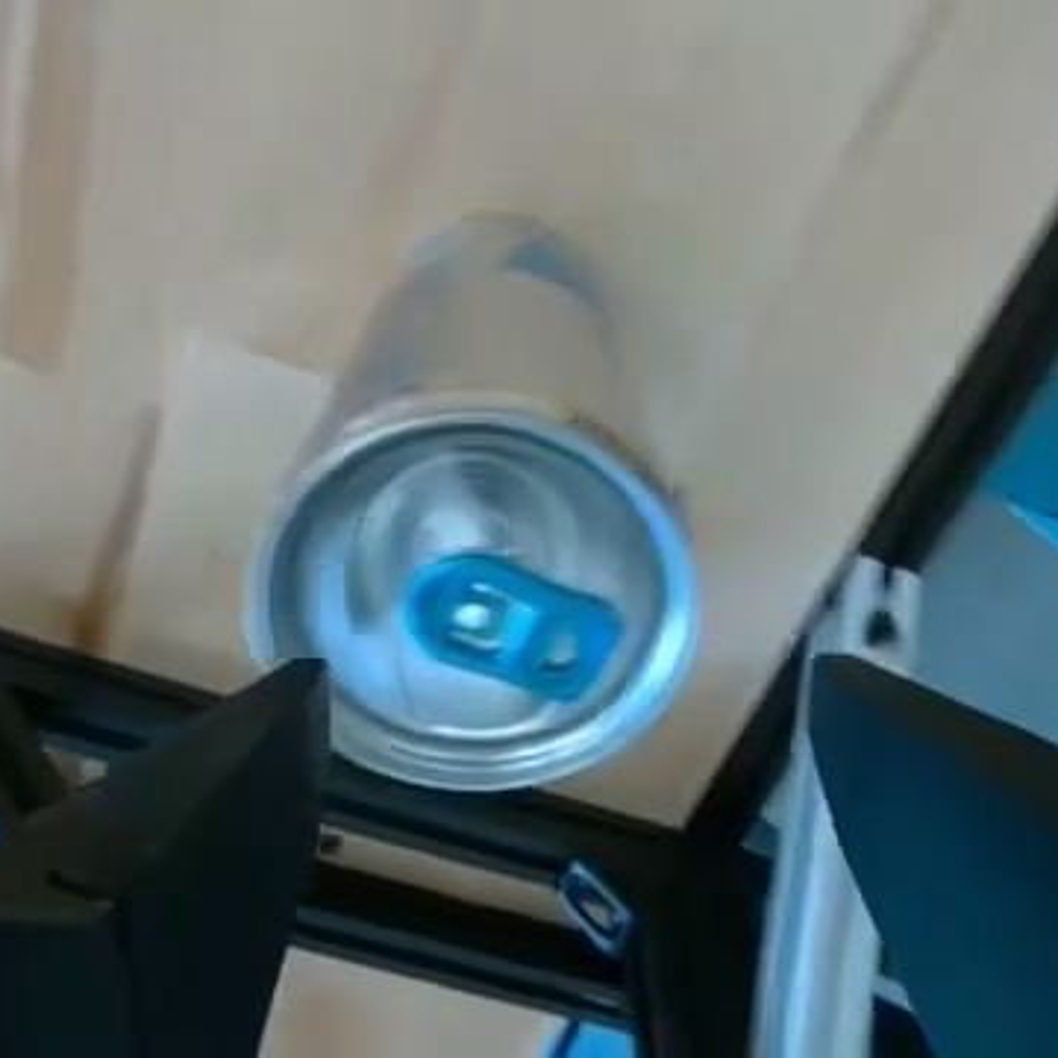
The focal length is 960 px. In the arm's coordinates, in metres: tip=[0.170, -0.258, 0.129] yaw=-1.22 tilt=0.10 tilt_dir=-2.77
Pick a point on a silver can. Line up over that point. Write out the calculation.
Silver can: pixel (477, 598)
Spot straight below the gripper: (577, 691)
Offset right in the image ~ -0.011 m
Offset up in the image ~ 0.013 m
Image right, in the arm's axes = (cos(yaw), sin(yaw)) = (cos(-1.22), sin(-1.22)) = (0.344, -0.939)
Image up, in the arm's axes = (-sin(yaw), cos(yaw)) = (0.939, 0.344)
Move = offset right * image right + offset up * image up = -0.011 * (0.344, -0.939) + 0.013 * (0.939, 0.344) = (0.008, 0.015) m
Goal = tip + move = (0.170, -0.258) + (0.008, 0.015) = (0.178, -0.243) m
Length of the move = sqrt(0.008**2 + 0.015**2) = 0.017 m
Lined up before moving (within 0.02 m)? 0.017 < 0.02, so yes
